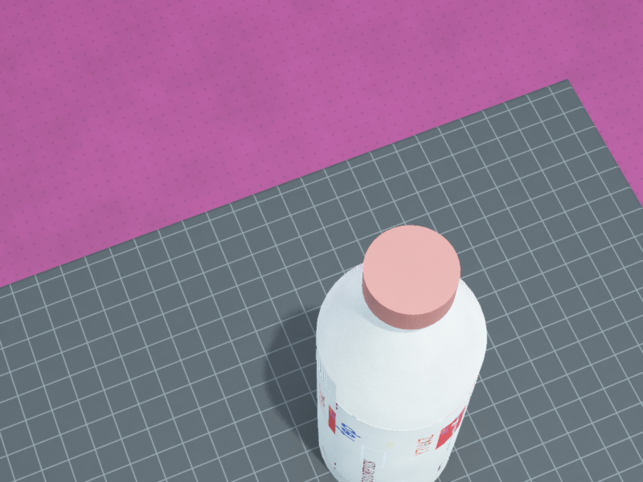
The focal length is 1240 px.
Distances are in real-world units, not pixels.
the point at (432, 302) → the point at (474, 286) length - 21 centimeters
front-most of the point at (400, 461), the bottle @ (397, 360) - the bottle @ (397, 360)
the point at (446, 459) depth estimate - 52 centimeters
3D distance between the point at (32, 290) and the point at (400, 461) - 20 centimeters
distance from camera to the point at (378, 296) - 38 centimeters
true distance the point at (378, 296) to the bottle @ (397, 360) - 3 centimeters
